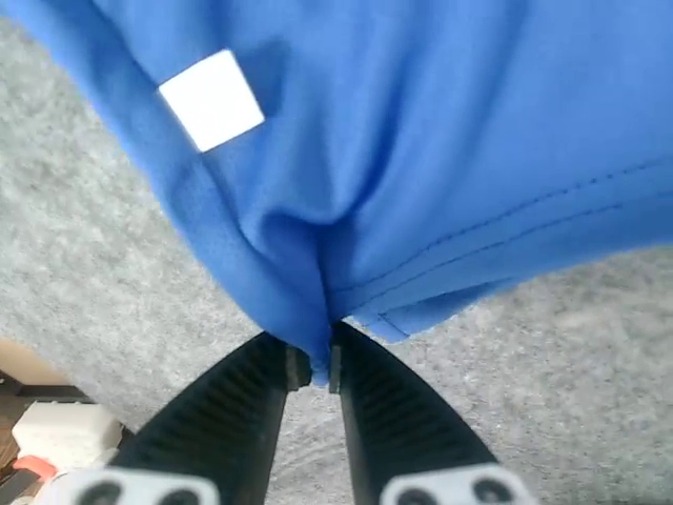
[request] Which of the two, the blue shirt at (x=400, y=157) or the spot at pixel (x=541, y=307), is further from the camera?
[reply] spot at pixel (x=541, y=307)
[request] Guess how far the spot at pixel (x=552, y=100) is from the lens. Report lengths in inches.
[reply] 3.6
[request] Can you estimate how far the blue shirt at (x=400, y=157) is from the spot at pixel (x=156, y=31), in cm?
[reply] 5.7
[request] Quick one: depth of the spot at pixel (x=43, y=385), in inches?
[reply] 9.6
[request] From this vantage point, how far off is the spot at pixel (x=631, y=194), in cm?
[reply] 9.7
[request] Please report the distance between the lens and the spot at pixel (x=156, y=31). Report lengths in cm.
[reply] 9.9
